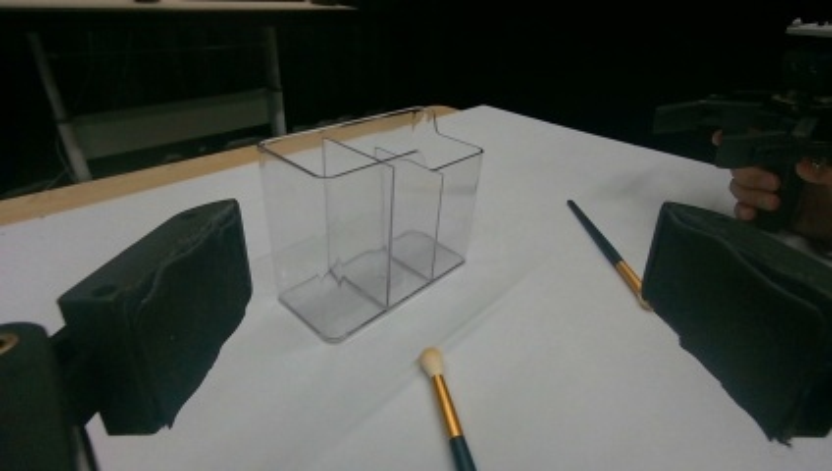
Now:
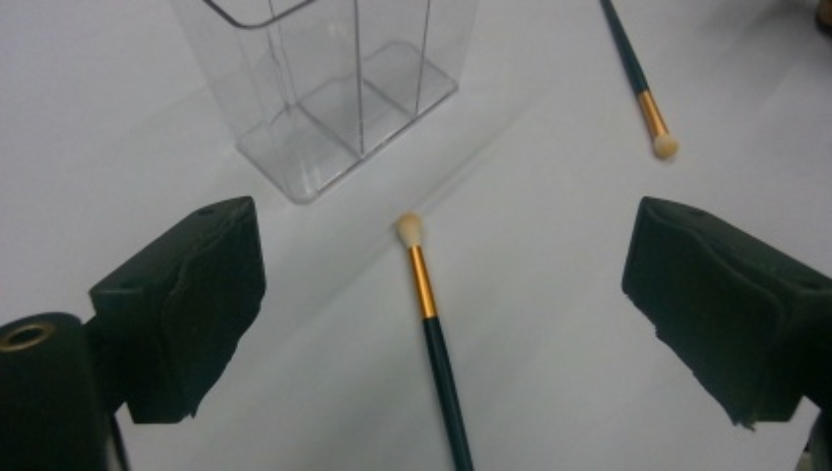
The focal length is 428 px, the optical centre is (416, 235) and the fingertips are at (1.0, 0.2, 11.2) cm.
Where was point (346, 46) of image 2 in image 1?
[380, 227]
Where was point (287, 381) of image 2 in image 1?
out of view
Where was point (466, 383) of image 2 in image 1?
out of view
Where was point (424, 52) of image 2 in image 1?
[437, 237]
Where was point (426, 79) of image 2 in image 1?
[439, 254]
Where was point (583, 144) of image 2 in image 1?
[577, 299]
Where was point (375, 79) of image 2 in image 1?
[398, 254]
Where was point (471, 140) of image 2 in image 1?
[481, 298]
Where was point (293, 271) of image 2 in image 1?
[325, 398]
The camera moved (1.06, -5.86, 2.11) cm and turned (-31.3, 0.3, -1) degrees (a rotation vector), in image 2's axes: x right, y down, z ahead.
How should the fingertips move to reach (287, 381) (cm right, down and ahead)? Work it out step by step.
Same point in image 1: out of view, so can't triangulate
Depth ≈ 17.7 cm
Right of the camera = (x - centre x) * depth / focal length = (287 - 416) * 17.7 / 428 = -5.3 cm
Down from the camera = (y - centre y) * depth / focal length = (381 - 235) * 17.7 / 428 = 6.0 cm
From the fingertips = (right, down, depth) - fingertips = (-5.3, 6.0, 17.7) - (1.0, 0.2, 11.2) = (-6.3, 5.8, 6.5) cm
If I closed now, would that point be between the fingertips? no
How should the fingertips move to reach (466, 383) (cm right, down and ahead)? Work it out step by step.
Same point in image 1: out of view, so can't triangulate
Depth ≈ 18.2 cm
Right of the camera = (x - centre x) * depth / focal length = (466 - 416) * 18.2 / 428 = 2.1 cm
Down from the camera = (y - centre y) * depth / focal length = (383 - 235) * 18.2 / 428 = 6.3 cm
From the fingertips = (right, down, depth) - fingertips = (2.1, 6.3, 18.2) - (1.0, 0.2, 11.2) = (1.1, 6.1, 7.0) cm
If I closed now, would that point be between the fingertips? no
